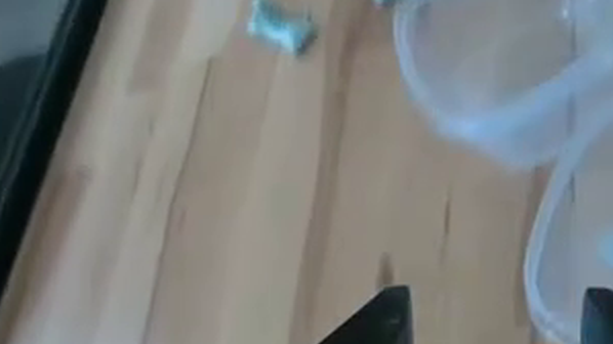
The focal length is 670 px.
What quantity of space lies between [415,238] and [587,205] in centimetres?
7.7

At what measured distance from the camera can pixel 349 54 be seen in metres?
0.366

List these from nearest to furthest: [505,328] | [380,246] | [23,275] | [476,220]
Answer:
[505,328] → [476,220] → [380,246] → [23,275]

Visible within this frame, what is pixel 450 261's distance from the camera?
0.276 meters

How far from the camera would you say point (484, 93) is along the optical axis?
302 millimetres

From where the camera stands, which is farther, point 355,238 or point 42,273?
point 42,273

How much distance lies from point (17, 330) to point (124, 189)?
0.104 m

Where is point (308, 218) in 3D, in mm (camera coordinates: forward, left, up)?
(333, -2, -23)

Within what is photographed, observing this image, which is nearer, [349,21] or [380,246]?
[380,246]

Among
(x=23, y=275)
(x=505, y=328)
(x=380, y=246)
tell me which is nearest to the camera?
(x=505, y=328)

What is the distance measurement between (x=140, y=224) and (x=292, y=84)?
0.393 ft

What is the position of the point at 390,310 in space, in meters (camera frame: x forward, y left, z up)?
(0.095, -0.012, -0.020)

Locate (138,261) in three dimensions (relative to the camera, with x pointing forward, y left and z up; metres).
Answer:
(0.394, 0.091, -0.050)

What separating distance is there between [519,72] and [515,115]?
0.259ft

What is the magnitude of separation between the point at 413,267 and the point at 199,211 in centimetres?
14.2

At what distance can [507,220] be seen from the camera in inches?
10.53

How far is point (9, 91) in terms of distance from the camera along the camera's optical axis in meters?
2.628

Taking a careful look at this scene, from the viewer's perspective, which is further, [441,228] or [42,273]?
[42,273]

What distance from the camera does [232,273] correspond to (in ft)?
1.139

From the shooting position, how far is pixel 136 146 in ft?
1.449

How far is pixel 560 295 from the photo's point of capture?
0.240 meters

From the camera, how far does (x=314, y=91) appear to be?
1.212 feet

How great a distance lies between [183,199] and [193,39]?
119 millimetres
